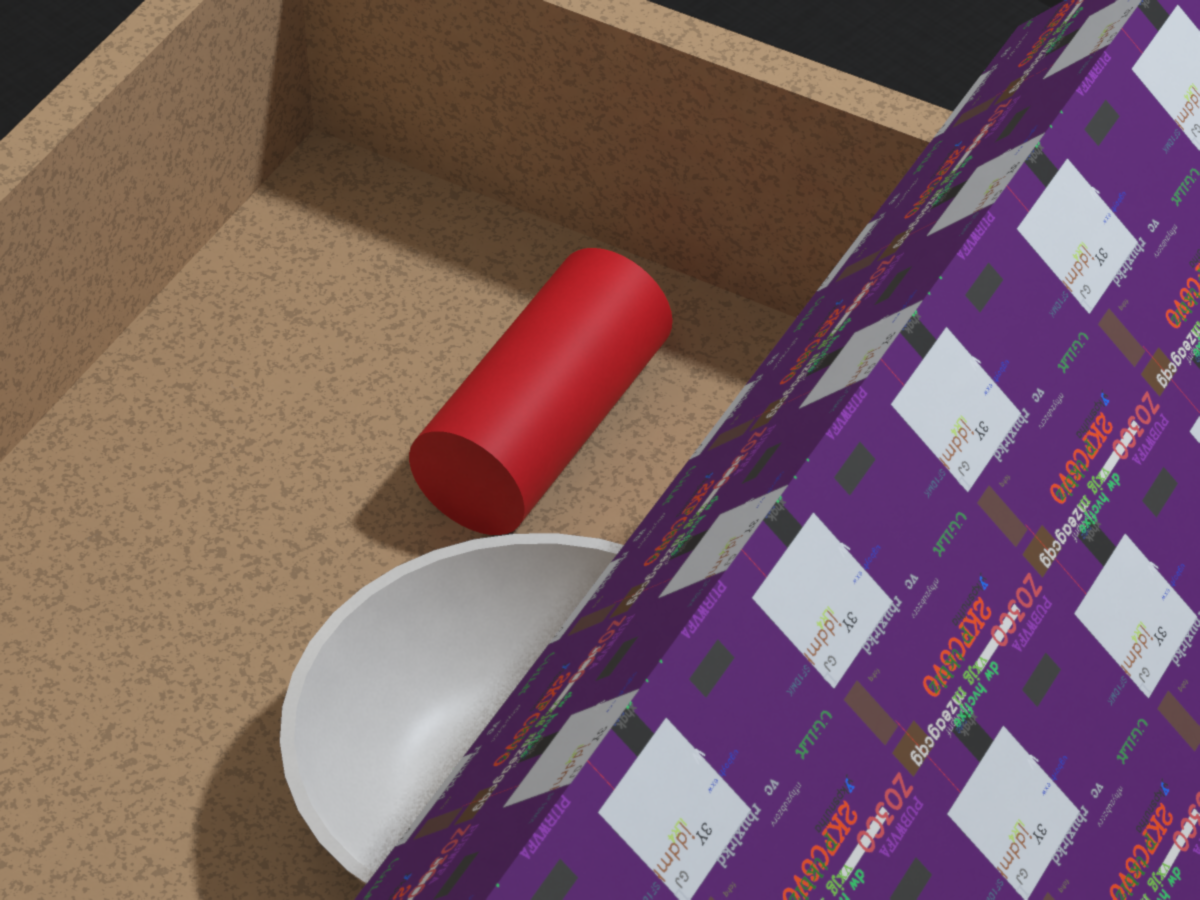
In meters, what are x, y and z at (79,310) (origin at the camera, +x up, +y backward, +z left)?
(0.033, -0.853, 0.125)

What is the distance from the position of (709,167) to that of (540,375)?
0.074m

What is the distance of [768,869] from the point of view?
57.7 cm

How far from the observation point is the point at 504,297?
34.80 inches

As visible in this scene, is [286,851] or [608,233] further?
[608,233]

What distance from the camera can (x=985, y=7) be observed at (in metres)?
0.964

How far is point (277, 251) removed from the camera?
2.938ft

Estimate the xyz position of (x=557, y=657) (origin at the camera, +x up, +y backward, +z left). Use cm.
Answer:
(-3.6, -62.0, 0.7)

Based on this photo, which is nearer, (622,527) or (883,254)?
(883,254)

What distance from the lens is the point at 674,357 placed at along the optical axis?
0.869m

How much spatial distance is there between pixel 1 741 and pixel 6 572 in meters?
0.050

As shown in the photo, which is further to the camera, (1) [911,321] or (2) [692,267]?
(2) [692,267]

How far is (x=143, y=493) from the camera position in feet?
2.753

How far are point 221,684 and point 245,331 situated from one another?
11.2 centimetres

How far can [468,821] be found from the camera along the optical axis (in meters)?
0.581

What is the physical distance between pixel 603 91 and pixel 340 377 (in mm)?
94

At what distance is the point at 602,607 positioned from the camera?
2.048 ft

